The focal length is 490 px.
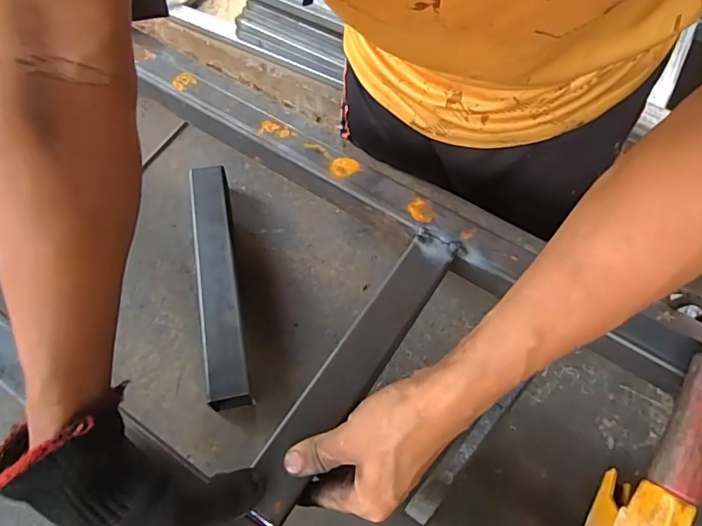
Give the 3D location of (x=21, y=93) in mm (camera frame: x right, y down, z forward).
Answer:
(-164, -84, 242)

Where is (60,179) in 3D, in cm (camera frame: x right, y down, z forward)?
(-15.3, -4.4, 25.7)

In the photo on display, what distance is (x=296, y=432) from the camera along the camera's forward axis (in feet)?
1.17

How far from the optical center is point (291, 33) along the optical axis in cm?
143.1

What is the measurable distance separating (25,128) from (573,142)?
18.79 inches

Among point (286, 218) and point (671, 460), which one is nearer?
point (671, 460)

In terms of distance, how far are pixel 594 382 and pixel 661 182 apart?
11.63 inches

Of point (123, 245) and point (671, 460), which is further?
point (671, 460)

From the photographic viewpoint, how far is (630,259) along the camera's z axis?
0.27 metres

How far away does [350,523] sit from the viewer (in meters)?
0.42

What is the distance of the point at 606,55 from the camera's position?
369 mm

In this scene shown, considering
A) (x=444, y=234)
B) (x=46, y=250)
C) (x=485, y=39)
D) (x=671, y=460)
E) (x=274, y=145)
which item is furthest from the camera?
(x=274, y=145)

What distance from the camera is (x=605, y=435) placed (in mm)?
464

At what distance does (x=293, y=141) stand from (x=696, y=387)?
0.41 m

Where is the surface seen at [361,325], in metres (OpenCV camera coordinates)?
(0.009, 0.052, 0.405)

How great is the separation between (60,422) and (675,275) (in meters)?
0.35

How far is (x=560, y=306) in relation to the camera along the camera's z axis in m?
0.28

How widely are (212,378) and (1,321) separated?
17.1 cm

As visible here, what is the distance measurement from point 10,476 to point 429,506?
305mm

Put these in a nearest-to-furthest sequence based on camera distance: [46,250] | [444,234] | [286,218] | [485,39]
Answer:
[46,250] < [485,39] < [444,234] < [286,218]

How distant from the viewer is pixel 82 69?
0.26 meters

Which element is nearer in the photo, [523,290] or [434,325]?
[523,290]

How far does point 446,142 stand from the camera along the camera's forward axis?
20.83 inches
